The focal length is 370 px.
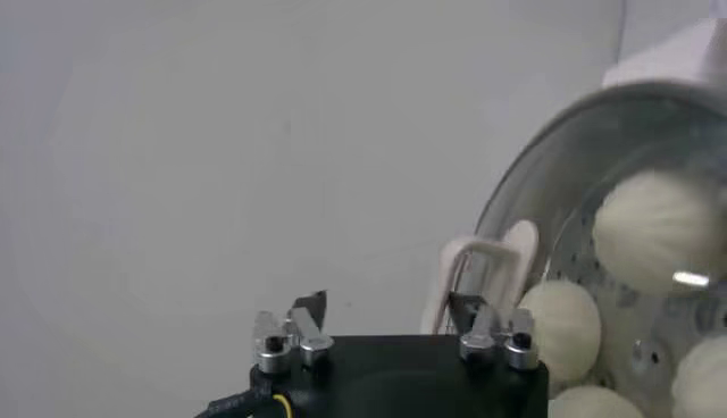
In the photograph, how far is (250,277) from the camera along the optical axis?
0.514 m

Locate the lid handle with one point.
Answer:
(482, 267)

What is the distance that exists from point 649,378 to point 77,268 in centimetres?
63.9

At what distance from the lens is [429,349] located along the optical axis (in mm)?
163

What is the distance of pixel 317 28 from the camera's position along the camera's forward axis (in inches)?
20.68

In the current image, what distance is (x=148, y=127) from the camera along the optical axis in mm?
519

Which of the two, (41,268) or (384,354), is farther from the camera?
(41,268)

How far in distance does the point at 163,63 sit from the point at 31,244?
1.019ft

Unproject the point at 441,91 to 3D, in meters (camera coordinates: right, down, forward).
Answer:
(0.109, -0.171, 0.537)

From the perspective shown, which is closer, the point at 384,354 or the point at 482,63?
the point at 384,354

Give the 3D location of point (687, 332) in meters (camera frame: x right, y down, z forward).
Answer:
(0.175, 0.066, 0.201)

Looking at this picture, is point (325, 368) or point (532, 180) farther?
point (532, 180)

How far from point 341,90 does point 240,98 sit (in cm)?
14.2

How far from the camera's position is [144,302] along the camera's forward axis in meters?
0.508

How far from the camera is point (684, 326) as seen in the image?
0.203 m

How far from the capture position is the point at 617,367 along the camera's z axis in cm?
24.6

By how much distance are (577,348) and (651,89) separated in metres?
0.173

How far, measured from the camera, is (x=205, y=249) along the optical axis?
0.513 metres
